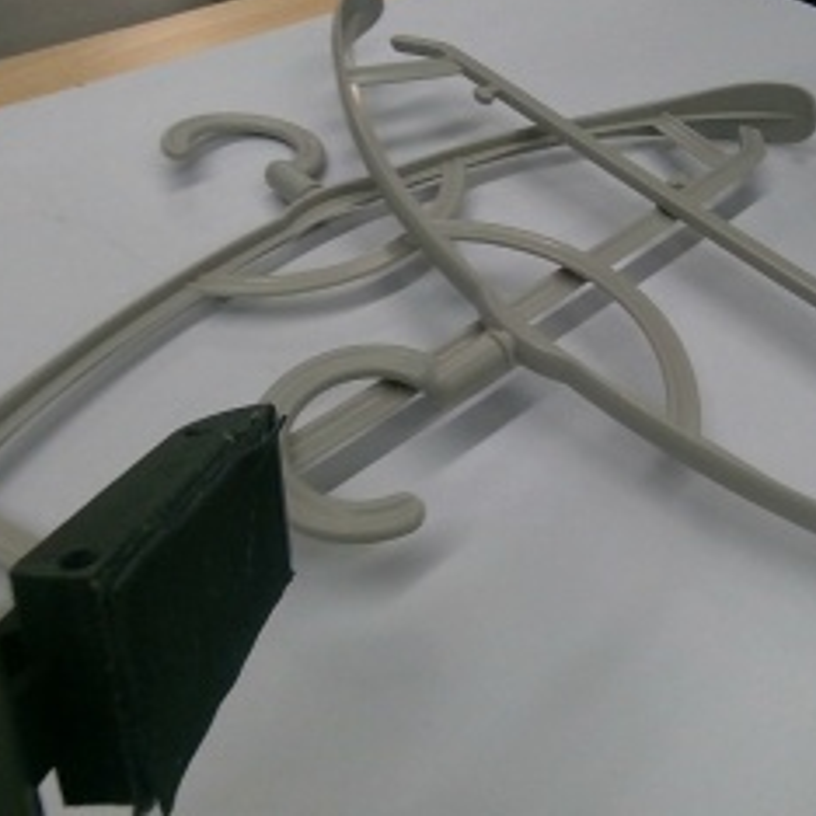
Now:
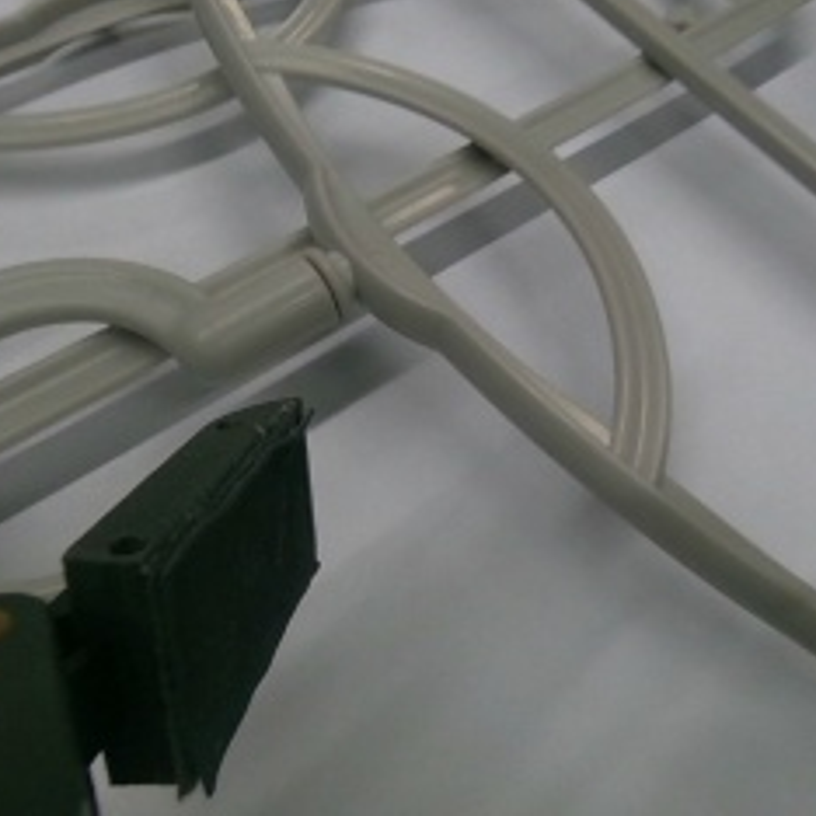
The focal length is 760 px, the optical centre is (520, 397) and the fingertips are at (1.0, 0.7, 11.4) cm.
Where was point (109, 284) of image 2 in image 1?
[382, 355]
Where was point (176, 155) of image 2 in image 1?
[375, 290]
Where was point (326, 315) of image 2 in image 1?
[501, 364]
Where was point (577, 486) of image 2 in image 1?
[655, 451]
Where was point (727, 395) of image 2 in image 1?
[737, 406]
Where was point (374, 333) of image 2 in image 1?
[522, 378]
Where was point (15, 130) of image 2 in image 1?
[289, 282]
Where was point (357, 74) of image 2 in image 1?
[480, 232]
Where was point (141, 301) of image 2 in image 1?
[400, 363]
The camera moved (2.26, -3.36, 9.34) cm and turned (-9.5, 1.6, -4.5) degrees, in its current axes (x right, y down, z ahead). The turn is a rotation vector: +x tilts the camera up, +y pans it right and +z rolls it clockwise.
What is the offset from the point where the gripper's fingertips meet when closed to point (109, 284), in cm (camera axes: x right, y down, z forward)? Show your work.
Match in image 1: (382, 355)
Lens distortion: small
With the camera's turn undone = (382, 355) rotated by (9.5, -1.6, 4.5) degrees = (365, 214)
Shift in x = 365 − 109 = 256 px
Pixels from centre = 365 − 520 = -155 px
Depth = (focal length × move right − pixels from centre × move ahead) / shift = (760 × 2.26 − (-155) × 9.34) / 256 = (1717.6 − (-1447.7)) / 256 = 3165.3 / 256 = 12.4 cm
Right of the camera = (x − centre x) × depth / focal length = (109 − 520) × 12.4 / 760 = -6.7 cm
Down from the camera = (y − centre y) × depth / focal length = (284 − 397) × 12.4 / 760 = -1.8 cm
Offset = (right, down, depth) − fingertips = (-6.7, -1.8, 12.4) − (1.0, 0.7, 11.4) = (-7.7, -2.5, 1.0) cm
Between the fingers? no
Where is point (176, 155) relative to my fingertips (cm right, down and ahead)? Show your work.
Match in image 1: (375, 290)
Lens distortion: small
With the camera's turn undone = (375, 290) rotated by (9.5, -1.6, 4.5) degrees = (361, 144)
Shift in x = 361 − 176 = 185 px
Pixels from centre = 361 − 520 = -159 px
Depth = (focal length × move right − pixels from centre × move ahead) / shift = (760 × 2.26 − (-159) × 9.34) / 185 = (1717.6 − (-1485.06)) / 185 = 3202.66 / 185 = 17.3 cm
Right of the camera = (x − centre x) × depth / focal length = (176 − 520) × 17.3 / 760 = -7.8 cm
Down from the camera = (y − centre y) × depth / focal length = (155 − 397) × 17.3 / 760 = -5.5 cm
Offset = (right, down, depth) − fingertips = (-7.8, -5.5, 17.3) − (1.0, 0.7, 11.4) = (-8.8, -6.2, 5.9) cm
Between the fingers? no
